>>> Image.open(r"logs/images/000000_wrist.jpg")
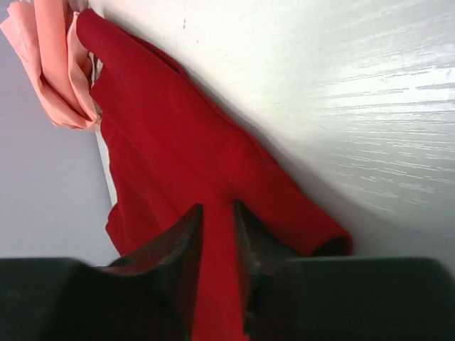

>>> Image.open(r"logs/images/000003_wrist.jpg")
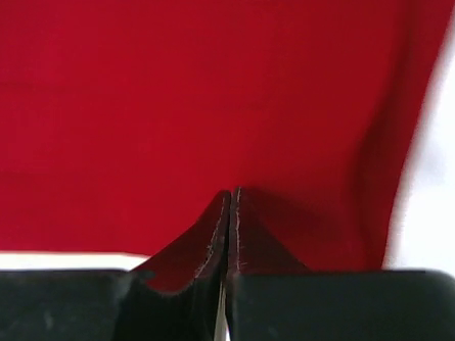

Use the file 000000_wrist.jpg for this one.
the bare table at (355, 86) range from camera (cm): 8.8
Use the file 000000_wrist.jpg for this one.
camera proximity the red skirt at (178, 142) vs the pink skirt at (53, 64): red skirt
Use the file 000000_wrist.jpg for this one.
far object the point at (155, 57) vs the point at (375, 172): point at (155, 57)
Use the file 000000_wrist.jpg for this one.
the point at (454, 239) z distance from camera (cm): 7.4
